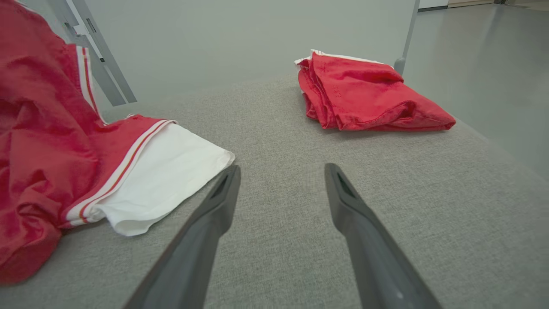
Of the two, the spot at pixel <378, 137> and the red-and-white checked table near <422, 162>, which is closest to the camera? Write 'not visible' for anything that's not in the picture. not visible
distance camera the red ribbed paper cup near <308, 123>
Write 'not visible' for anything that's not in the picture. not visible
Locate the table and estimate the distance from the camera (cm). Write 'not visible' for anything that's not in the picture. <274, 189>, 20.1 cm
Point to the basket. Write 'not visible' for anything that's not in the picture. not visible
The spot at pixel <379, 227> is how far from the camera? 7.2 cm
